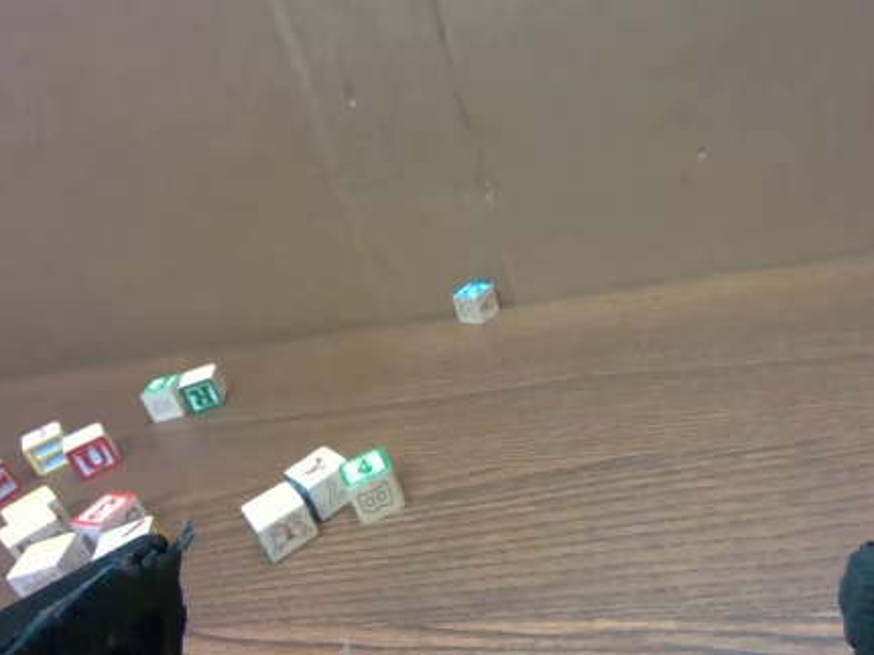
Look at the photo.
Prompt: 10 mm wide hole, the number block at pixel (368,479) pass or not
(yes/no)
Response: No.

Prompt: Quick one: depth of the number block at pixel (368,479)?
Response: 395 mm.

